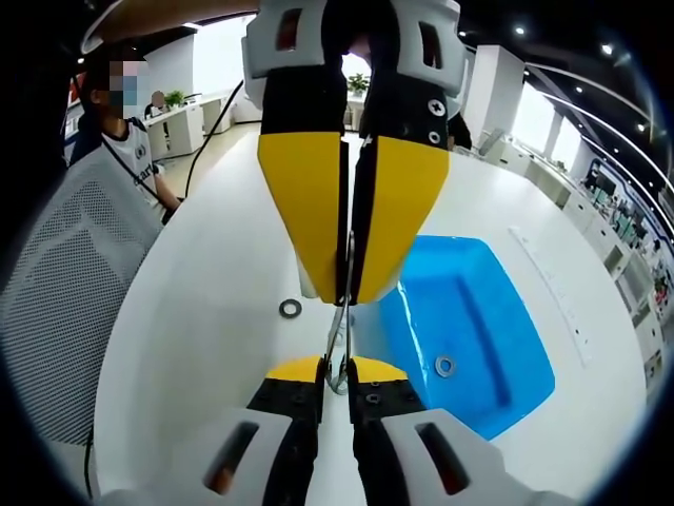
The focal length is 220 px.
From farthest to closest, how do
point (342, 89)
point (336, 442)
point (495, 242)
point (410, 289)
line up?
point (495, 242) → point (410, 289) → point (336, 442) → point (342, 89)

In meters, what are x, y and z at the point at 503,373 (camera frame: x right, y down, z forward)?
(0.149, 0.105, 0.140)

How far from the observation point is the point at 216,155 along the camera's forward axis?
2324 mm

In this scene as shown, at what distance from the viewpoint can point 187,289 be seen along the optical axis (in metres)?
0.179

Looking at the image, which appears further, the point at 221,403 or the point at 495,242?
the point at 495,242

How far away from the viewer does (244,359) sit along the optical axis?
145 mm

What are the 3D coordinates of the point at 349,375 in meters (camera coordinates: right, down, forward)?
(0.005, 0.057, 0.097)

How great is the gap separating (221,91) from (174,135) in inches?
58.25

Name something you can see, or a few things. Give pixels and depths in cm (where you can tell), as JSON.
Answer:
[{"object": "mesh chair", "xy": [74, 285]}, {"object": "container", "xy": [463, 316], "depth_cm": 18.9}]

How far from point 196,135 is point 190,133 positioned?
19.4 centimetres

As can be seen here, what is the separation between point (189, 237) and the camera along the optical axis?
22.9cm

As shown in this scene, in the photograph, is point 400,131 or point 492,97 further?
point 492,97

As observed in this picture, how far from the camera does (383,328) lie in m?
0.177

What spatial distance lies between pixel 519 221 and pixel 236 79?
4526 mm

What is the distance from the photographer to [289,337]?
0.164 m

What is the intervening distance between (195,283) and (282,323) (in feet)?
0.331

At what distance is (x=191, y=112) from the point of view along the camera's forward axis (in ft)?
6.799

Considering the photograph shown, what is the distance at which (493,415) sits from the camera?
0.115 meters
